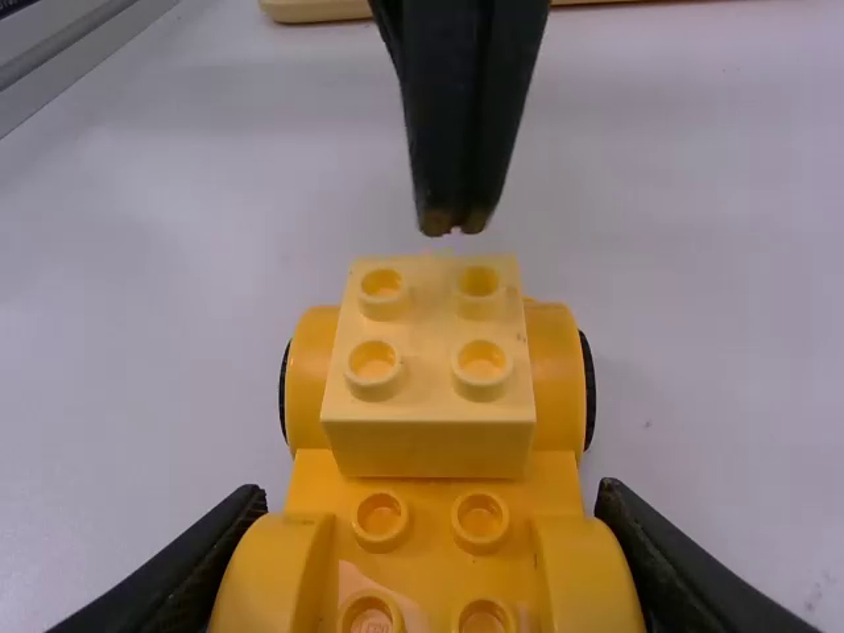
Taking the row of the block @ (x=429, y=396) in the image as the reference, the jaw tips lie below it.
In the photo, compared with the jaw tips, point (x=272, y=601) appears lower.
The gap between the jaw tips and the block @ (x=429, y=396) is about 3.1 centimetres.
